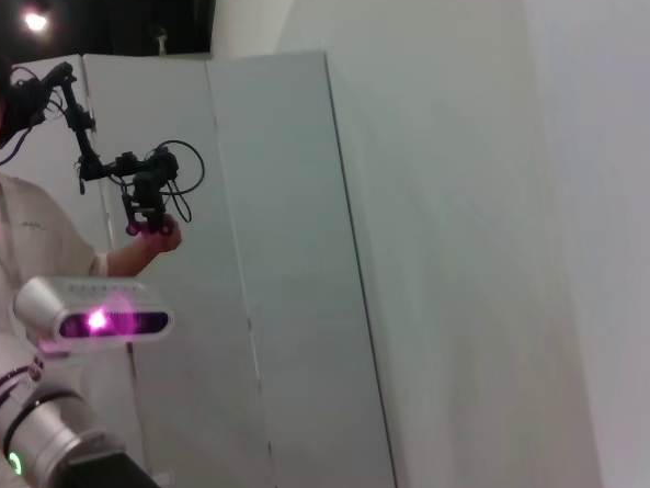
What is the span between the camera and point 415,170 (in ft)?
5.15

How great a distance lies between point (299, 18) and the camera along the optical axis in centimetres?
242.8

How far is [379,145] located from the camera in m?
1.79

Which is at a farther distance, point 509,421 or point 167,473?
point 167,473

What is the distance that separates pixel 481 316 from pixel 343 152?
931 millimetres

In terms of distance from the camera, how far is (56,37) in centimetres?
488.9

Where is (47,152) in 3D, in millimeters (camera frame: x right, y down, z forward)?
(-805, -264, 1946)

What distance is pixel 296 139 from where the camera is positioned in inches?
84.94

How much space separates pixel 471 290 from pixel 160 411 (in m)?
1.02

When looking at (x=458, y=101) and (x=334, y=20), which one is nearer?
(x=458, y=101)

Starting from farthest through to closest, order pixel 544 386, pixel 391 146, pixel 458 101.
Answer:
pixel 391 146, pixel 458 101, pixel 544 386

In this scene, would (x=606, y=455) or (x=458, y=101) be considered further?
(x=458, y=101)

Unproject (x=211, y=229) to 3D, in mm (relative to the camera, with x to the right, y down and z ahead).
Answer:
(-349, -44, 2034)

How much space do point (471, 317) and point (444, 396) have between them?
246 millimetres

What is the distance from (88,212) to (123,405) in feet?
1.85

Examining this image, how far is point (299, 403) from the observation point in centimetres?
195.5

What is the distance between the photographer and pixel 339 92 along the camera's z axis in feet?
6.81

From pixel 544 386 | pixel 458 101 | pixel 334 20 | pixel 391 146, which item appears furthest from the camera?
pixel 334 20

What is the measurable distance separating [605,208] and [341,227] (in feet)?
4.63

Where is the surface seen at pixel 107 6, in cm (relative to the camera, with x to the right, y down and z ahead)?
(-160.1, -175.6, 495.9)

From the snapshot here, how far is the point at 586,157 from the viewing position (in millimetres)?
730

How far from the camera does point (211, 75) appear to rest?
2.15 m

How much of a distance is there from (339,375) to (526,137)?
108.4 centimetres
